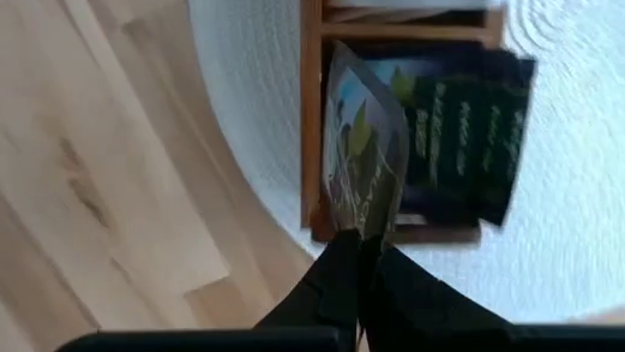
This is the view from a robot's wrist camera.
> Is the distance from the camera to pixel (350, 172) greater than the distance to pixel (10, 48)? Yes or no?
No.
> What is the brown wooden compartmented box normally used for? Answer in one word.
Storage
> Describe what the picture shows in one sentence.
A black gripper holds a shiny packet over a brown wooden box of dark packets, which sits on a round white surface beside a light wood floor.
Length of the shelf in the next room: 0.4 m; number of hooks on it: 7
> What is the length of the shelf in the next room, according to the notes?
The shelf in the next room is 0.4 m long.
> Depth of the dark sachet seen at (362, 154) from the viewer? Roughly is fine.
5 in.
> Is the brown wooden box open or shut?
Open
